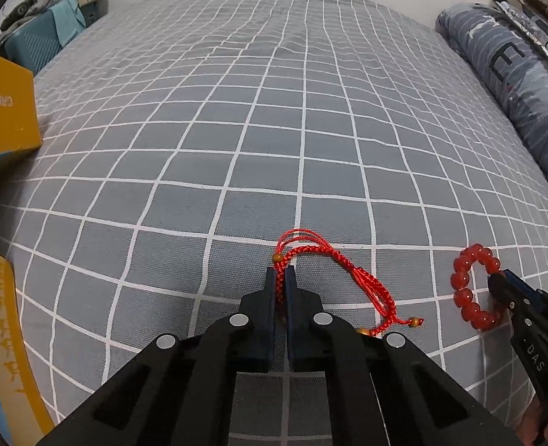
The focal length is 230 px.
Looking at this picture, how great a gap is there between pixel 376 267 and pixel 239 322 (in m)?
0.096

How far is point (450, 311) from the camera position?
11.8cm

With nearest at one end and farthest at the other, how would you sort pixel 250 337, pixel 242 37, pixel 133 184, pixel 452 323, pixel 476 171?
pixel 250 337 → pixel 452 323 → pixel 133 184 → pixel 476 171 → pixel 242 37

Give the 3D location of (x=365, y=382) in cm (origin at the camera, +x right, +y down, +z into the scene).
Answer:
(2.2, 4.0, 4.5)

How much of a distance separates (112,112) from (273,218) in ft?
0.760

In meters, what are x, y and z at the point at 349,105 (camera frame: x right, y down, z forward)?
(0.084, -0.132, 0.229)

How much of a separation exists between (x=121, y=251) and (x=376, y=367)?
5.75 inches

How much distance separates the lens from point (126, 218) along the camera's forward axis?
5.31 inches

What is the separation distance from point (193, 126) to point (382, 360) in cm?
21.1

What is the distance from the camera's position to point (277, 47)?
0.309 metres

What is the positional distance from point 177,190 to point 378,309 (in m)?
0.149

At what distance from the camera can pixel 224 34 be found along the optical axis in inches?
13.47

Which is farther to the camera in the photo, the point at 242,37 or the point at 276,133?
the point at 242,37

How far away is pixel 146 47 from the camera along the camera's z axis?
323 mm

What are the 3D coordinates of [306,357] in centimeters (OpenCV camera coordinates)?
(0.9, 4.0, 6.0)

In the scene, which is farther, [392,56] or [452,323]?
[392,56]

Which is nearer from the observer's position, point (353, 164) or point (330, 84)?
point (353, 164)

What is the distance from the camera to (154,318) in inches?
4.19

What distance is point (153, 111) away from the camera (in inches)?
7.83

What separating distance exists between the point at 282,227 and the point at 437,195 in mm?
145

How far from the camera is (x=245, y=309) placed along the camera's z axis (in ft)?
0.273

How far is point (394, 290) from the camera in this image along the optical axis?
12.4 centimetres

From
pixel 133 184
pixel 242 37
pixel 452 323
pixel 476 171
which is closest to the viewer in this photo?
pixel 452 323
